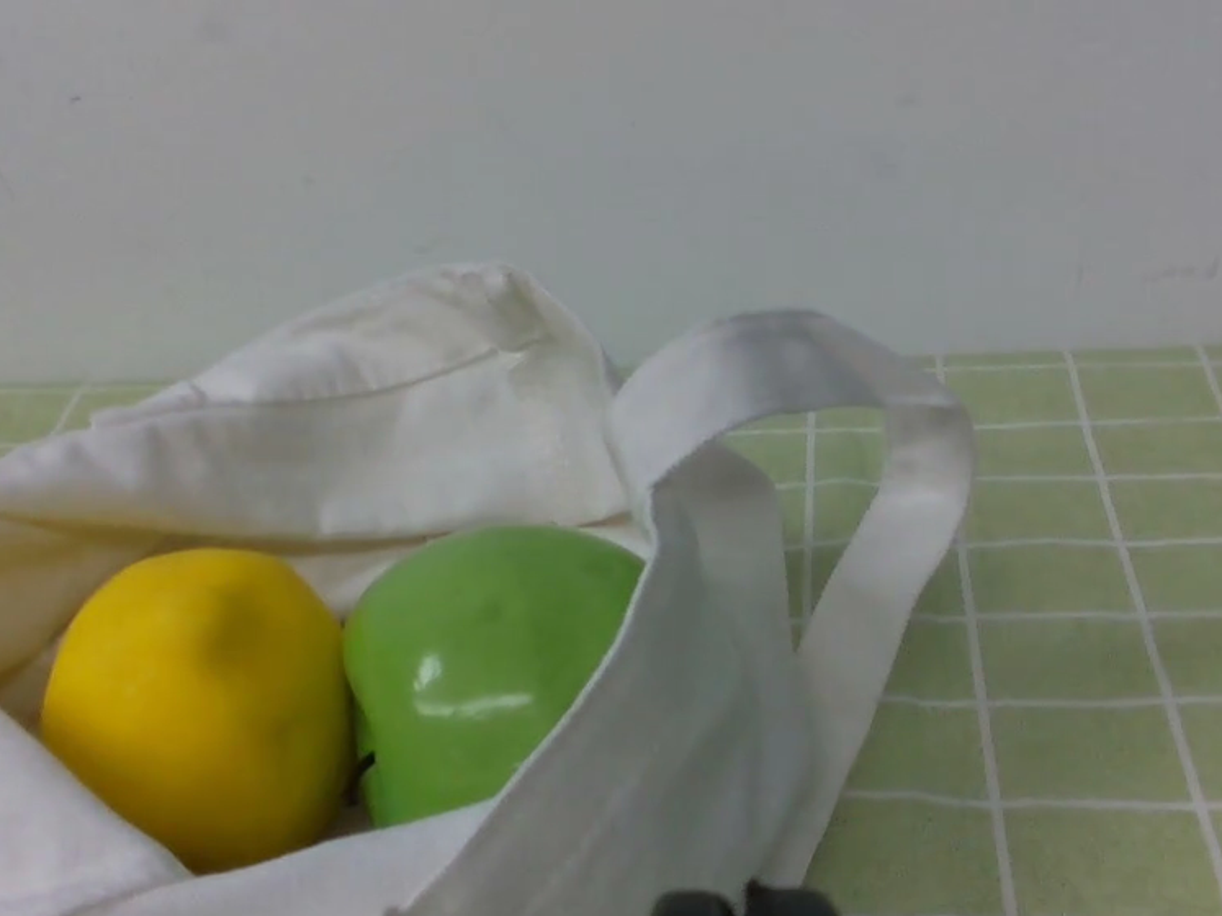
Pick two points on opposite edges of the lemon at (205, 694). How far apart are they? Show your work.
Physical size: about 6.9 cm
Endpoints: (99, 588), (331, 820)
Apparent size = sqrt((331 - 99)^2 + (820 - 588)^2) = 328 px
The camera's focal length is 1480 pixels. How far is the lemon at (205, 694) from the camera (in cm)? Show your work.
Distance from the camera = focal length * physical size / apparent size = 1480 * 6.9 / 328 = 31.1 cm
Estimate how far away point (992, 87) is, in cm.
52.8
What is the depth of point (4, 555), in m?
0.33
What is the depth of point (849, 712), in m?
0.36
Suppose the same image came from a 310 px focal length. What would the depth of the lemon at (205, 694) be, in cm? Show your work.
Distance from the camera = focal length * physical size / apparent size = 310 * 6.9 / 328 = 6.5 cm
